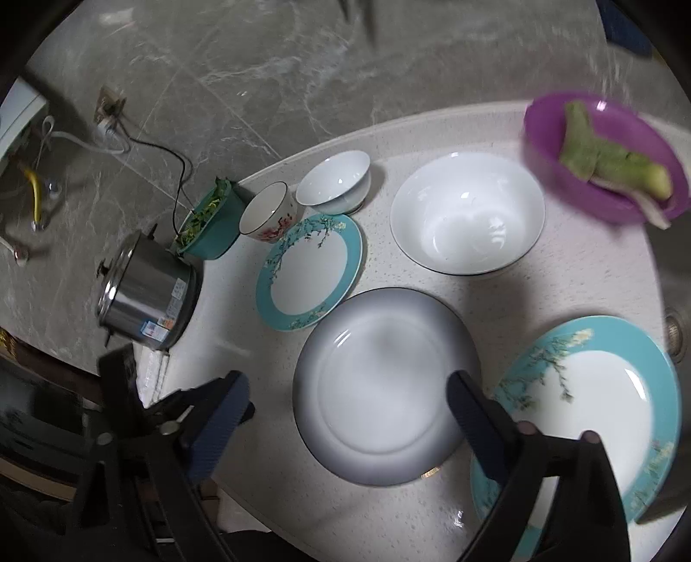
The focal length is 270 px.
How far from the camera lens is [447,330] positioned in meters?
0.225

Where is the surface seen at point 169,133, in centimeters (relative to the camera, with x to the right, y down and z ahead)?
(-35.1, -33.2, 37.3)

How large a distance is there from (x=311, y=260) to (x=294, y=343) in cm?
11.6

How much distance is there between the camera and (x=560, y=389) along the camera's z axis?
0.489 feet

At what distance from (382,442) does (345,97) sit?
15.95 inches

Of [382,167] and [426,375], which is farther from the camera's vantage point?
[382,167]

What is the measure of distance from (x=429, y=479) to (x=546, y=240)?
0.238 meters

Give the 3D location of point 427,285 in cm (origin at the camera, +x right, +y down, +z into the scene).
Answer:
(8.0, -1.4, 25.6)

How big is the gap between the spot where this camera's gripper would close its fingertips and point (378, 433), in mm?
127

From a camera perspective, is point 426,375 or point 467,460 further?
point 426,375

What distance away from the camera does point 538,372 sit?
0.541ft

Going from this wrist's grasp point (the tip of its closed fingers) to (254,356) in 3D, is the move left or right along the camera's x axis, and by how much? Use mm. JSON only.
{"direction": "left", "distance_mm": 127}

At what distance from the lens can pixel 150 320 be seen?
43.7 cm

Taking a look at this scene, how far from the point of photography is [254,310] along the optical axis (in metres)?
0.391

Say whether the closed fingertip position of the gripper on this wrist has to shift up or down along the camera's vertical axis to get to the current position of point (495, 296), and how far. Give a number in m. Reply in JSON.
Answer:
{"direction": "up", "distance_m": 0.039}

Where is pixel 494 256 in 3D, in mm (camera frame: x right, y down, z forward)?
(141, -41, 225)

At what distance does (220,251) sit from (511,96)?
0.581 metres

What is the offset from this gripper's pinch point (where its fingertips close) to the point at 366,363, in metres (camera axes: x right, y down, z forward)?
(0.019, 0.026, 0.129)

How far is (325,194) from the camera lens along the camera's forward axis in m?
0.391

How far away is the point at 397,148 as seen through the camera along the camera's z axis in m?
0.340

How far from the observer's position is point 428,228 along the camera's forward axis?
27.9 centimetres

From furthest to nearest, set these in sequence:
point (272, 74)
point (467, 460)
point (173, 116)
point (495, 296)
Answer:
point (173, 116)
point (272, 74)
point (495, 296)
point (467, 460)

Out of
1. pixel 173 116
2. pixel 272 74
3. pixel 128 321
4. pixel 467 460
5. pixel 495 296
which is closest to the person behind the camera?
pixel 467 460

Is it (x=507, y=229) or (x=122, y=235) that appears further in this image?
(x=122, y=235)

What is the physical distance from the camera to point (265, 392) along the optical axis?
31.4 centimetres

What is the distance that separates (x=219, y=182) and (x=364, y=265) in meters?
0.400

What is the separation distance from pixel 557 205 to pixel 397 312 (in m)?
0.207
